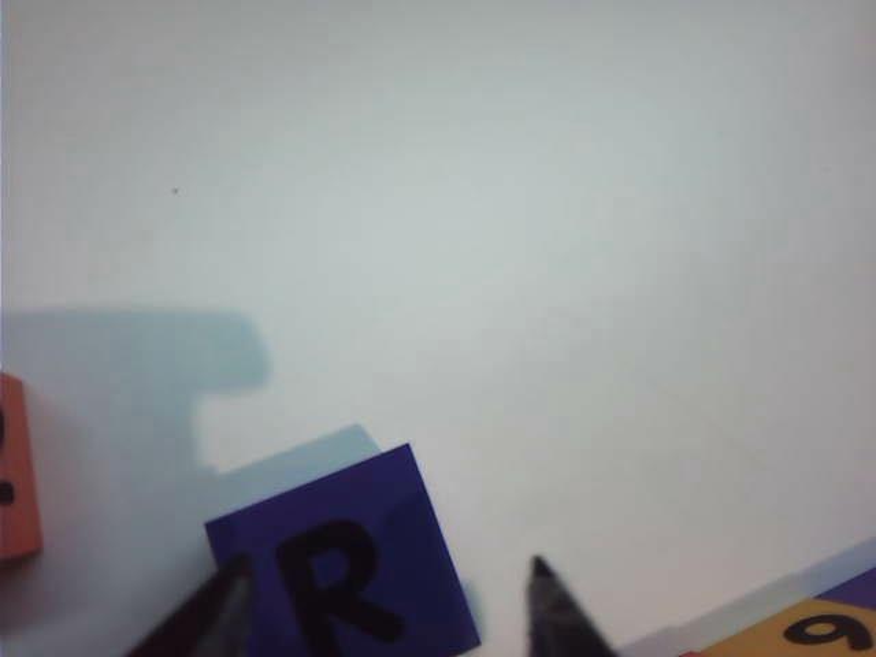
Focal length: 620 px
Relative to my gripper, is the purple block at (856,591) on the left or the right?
Going by the photo, right.

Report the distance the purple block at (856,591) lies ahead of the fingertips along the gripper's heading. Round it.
Around 8 centimetres forward.

